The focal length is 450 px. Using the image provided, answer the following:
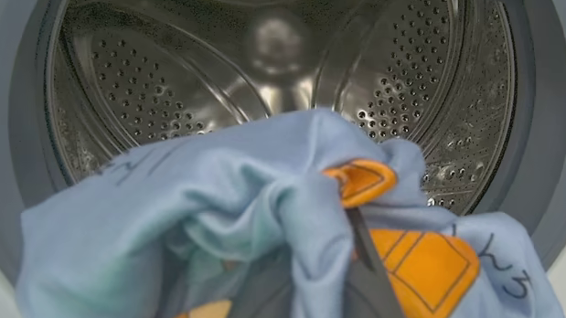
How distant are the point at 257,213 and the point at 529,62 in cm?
24.0

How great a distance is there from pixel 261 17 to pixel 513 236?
440 millimetres

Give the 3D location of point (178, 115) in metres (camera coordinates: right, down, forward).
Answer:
(-0.129, -0.054, 0.574)

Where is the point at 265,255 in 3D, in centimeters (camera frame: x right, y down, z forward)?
(-0.3, 1.7, 8.1)

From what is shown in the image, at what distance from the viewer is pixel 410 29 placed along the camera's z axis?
0.533 m

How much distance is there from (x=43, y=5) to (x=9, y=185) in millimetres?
82

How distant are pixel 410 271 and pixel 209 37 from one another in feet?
1.541

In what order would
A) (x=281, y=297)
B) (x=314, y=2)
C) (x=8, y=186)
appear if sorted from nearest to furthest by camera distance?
1. (x=281, y=297)
2. (x=8, y=186)
3. (x=314, y=2)

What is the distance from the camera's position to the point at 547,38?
8.54 inches

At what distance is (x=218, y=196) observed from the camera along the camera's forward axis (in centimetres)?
8.0

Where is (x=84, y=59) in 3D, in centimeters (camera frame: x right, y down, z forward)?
(-22.6, -11.3, 52.7)

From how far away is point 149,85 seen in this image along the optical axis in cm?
55.3

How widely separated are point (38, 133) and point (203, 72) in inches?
12.05

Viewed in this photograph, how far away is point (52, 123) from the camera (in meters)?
0.279

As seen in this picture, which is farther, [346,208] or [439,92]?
[439,92]

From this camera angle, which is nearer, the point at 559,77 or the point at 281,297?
the point at 281,297

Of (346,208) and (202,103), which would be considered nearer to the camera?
(346,208)

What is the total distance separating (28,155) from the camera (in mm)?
230

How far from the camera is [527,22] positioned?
0.756 feet

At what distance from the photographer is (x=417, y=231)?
0.309 ft

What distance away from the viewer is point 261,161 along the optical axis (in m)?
0.081

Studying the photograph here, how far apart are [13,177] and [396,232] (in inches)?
7.35

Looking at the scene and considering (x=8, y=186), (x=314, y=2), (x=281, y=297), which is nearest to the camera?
(x=281, y=297)
